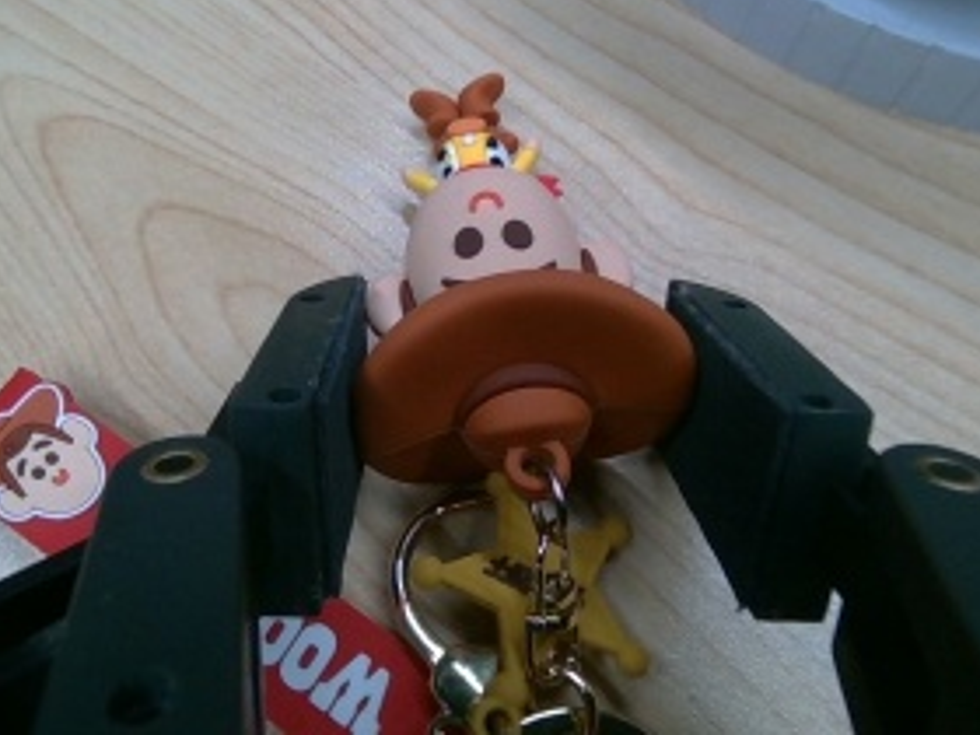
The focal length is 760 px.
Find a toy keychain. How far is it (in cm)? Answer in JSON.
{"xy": [530, 362], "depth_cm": 7.9}
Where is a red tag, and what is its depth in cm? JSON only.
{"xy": [29, 456], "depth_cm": 9.5}
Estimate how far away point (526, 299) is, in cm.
7.5
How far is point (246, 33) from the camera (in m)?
0.146
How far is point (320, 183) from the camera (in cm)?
13.0
